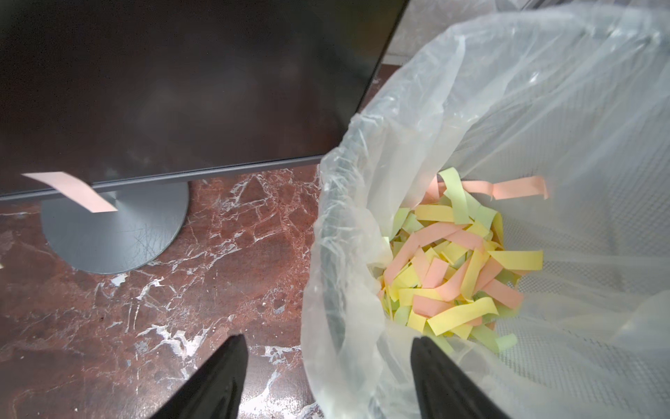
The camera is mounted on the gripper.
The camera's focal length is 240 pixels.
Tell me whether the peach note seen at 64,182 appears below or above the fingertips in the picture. Above.
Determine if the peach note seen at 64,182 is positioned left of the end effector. Yep.
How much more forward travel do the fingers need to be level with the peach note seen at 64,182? 9.0 centimeters.
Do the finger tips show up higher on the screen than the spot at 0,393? Yep.
